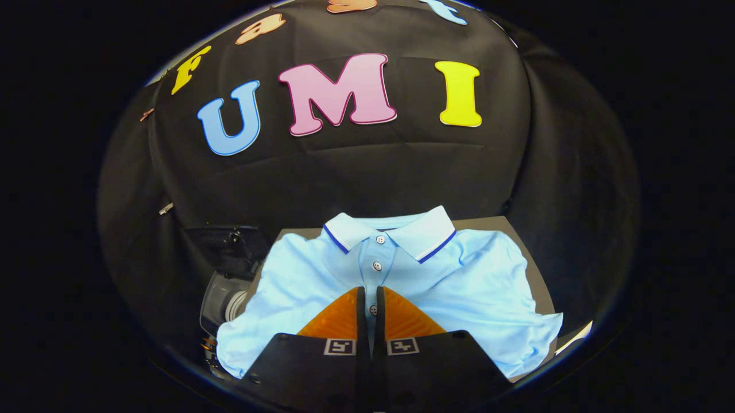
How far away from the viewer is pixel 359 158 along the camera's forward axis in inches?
23.16

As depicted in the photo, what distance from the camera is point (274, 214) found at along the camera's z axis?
71.4cm

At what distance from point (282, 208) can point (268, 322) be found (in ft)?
2.123

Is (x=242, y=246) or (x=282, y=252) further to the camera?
(x=242, y=246)

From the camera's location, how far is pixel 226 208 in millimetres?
672

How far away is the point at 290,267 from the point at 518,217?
2.701 feet

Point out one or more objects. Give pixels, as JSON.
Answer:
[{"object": "pale blue polo shirt", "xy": [459, 287]}, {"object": "table", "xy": [519, 241]}, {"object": "washing machine", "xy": [221, 298]}]

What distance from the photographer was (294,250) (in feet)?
0.718

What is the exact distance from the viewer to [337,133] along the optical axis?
533mm

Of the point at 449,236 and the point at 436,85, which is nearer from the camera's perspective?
the point at 449,236

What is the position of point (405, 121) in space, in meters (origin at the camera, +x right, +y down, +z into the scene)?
(0.098, -0.321, 0.501)

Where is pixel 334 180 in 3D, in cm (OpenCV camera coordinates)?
(-13.3, -13.5, 63.8)

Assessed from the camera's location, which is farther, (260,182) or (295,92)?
(260,182)

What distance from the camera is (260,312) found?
0.136 m

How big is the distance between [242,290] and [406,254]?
59.6cm

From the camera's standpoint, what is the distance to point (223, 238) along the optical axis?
0.342m

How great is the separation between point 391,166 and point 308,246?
466 mm

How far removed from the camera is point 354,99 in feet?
1.504
